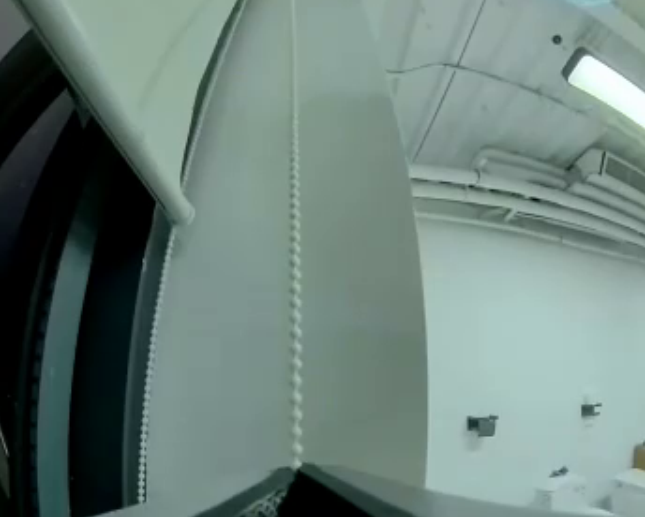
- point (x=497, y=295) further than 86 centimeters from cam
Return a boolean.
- True
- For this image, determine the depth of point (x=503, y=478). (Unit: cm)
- 135.8 centimeters
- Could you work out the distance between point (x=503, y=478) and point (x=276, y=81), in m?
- 2.285 meters
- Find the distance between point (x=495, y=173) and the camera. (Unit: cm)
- 176.2 centimeters
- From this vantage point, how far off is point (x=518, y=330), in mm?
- 1805 millimeters
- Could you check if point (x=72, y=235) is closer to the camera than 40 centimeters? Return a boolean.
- True
